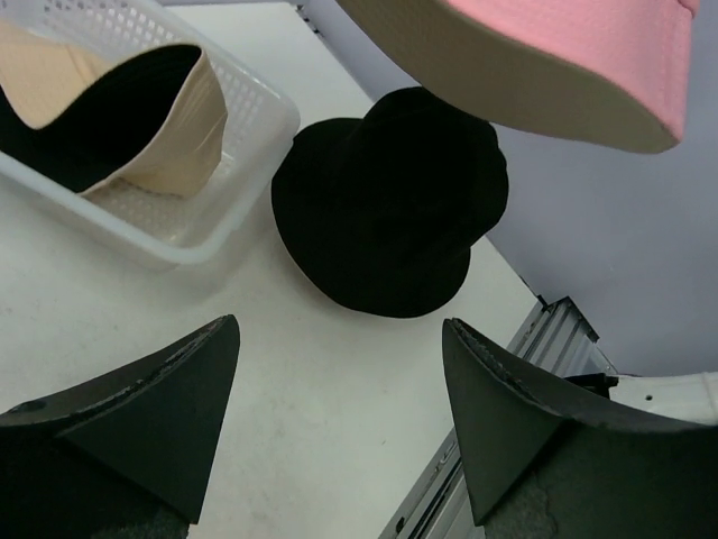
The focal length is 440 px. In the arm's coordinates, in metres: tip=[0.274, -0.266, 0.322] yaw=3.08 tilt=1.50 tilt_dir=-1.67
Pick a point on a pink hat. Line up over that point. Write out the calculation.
Pink hat: at (577, 70)
Spot straight below the gripper: (171, 471)
Error right in the image ≈ 0.064 m
Error up in the image ≈ 0.100 m
Image right, in the arm's axes = (cos(yaw), sin(yaw)) = (cos(3.08), sin(3.08)) = (-0.998, 0.062)
Image up, in the arm's axes = (-sin(yaw), cos(yaw)) = (-0.062, -0.998)
Move = error right · image right + error up · image up = 0.064 · (-0.998, 0.062) + 0.100 · (-0.062, -0.998) = (-0.070, -0.096) m
Goal = tip + move = (0.274, -0.266) + (-0.070, -0.096) = (0.204, -0.362) m
Distance to move = √((-0.070)² + (-0.096)²) = 0.119 m
Lined up to begin with (within 0.02 m)? 0.119 ≥ 0.02, so no
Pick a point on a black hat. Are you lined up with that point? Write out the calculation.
Black hat: at (385, 197)
Spot straight below the gripper: (171, 471)
Error right in the image ≈ 0.097 m
Error up in the image ≈ 0.207 m
Image right, in the arm's axes = (cos(yaw), sin(yaw)) = (cos(3.08), sin(3.08)) = (-0.998, 0.062)
Image up, in the arm's axes = (-sin(yaw), cos(yaw)) = (-0.062, -0.998)
Move = error right · image right + error up · image up = 0.097 · (-0.998, 0.062) + 0.207 · (-0.062, -0.998) = (-0.110, -0.201) m
Goal = tip + move = (0.274, -0.266) + (-0.110, -0.201) = (0.164, -0.467) m
Distance to move = √((-0.110)² + (-0.201)²) = 0.229 m
Lined up (within 0.02 m)? 0.229 ≥ 0.02, so no
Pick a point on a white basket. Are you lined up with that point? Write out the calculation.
White basket: at (260, 135)
Spot straight below the gripper: (171, 471)
Error right in the image ≈ 0.001 m
Error up in the image ≈ 0.360 m
Image right, in the arm's axes = (cos(yaw), sin(yaw)) = (cos(3.08), sin(3.08)) = (-0.998, 0.062)
Image up, in the arm's axes = (-sin(yaw), cos(yaw)) = (-0.062, -0.998)
Move = error right · image right + error up · image up = 0.001 · (-0.998, 0.062) + 0.360 · (-0.062, -0.998) = (-0.023, -0.359) m
Goal = tip + move = (0.274, -0.266) + (-0.023, -0.359) = (0.251, -0.625) m
Distance to move = √((-0.023)² + (-0.359)²) = 0.360 m
Lined up (within 0.02 m)? 0.360 ≥ 0.02, so no
